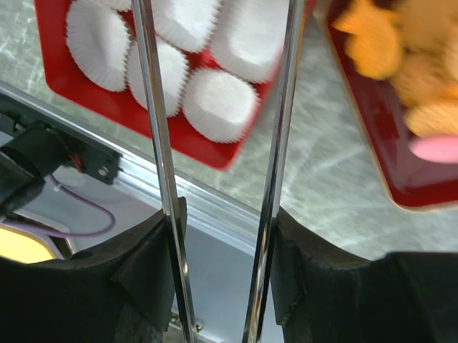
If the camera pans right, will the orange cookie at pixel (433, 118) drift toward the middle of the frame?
yes

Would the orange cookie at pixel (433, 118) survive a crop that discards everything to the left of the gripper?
yes

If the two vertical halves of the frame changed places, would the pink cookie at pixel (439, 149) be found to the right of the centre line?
no

